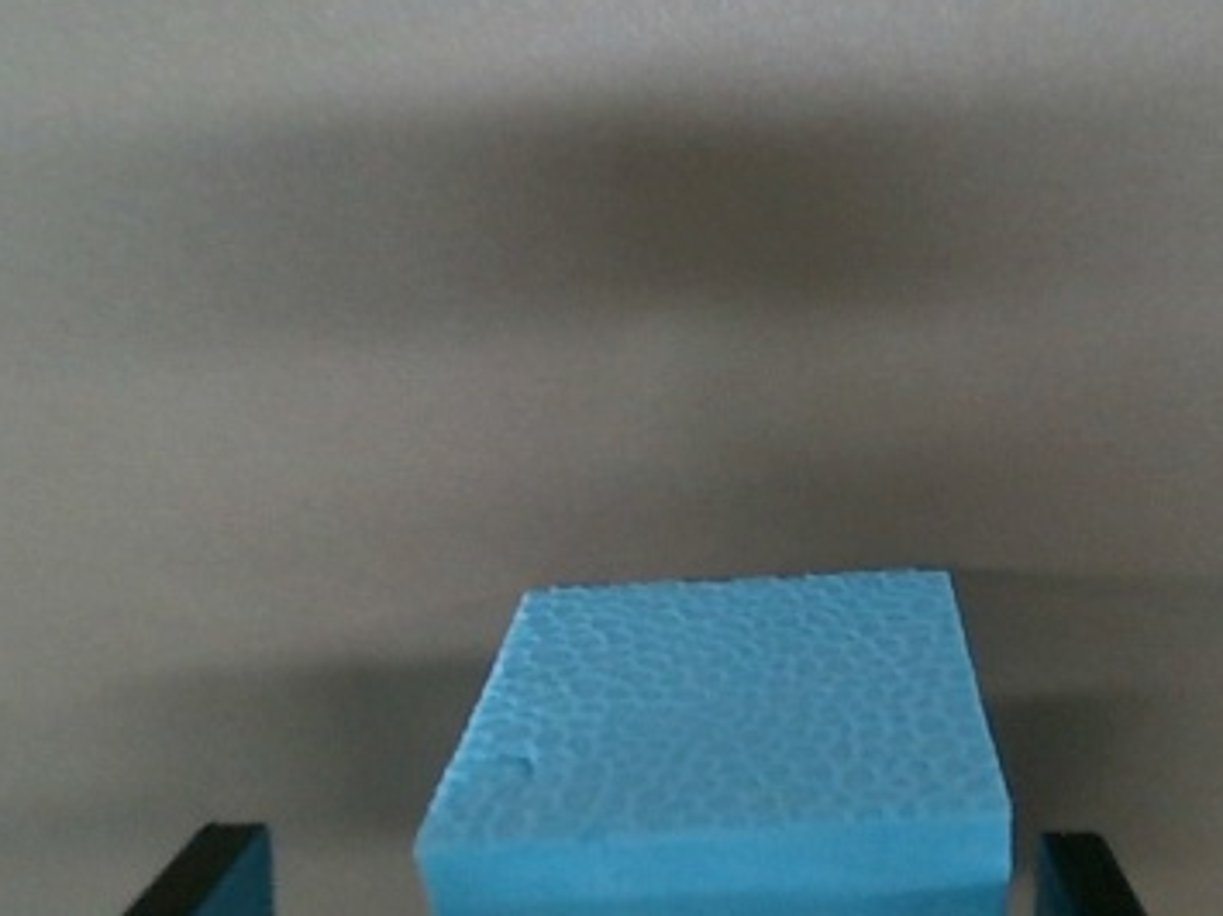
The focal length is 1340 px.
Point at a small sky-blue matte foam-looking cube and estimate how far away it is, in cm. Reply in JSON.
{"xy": [718, 838], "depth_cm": 12.6}
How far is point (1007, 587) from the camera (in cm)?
18.0
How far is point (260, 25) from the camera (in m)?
0.161
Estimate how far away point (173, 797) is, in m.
0.191
